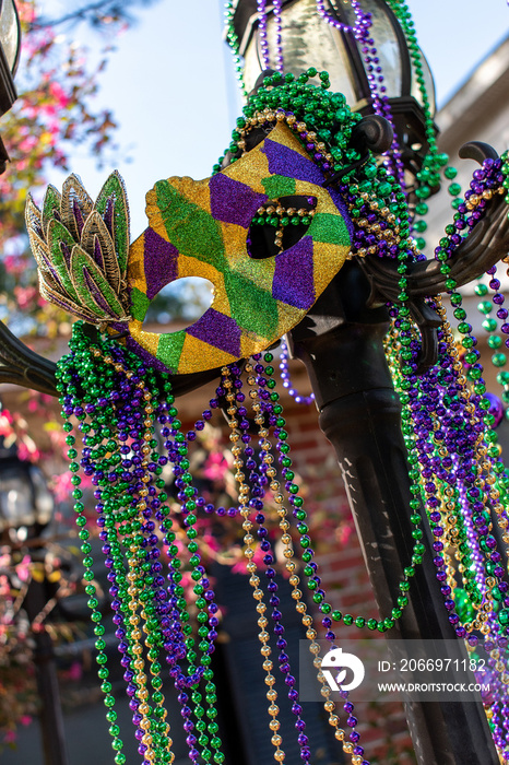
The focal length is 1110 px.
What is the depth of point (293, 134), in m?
0.855
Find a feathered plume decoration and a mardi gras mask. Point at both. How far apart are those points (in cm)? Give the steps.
Feathered plume decoration: at (83, 249), depth ≈ 81.2 cm
Mardi gras mask: at (193, 250), depth ≈ 83.9 cm
Offset across the image ≈ 7.9 cm
Depth offset = 83.9 − 81.2 = 2.7 cm
Straight-line distance = √(offset across the image² + depth offset²) = √(7.9² + 2.7²) = 8.3 cm
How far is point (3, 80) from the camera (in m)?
0.856
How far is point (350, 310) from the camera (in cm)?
85.5
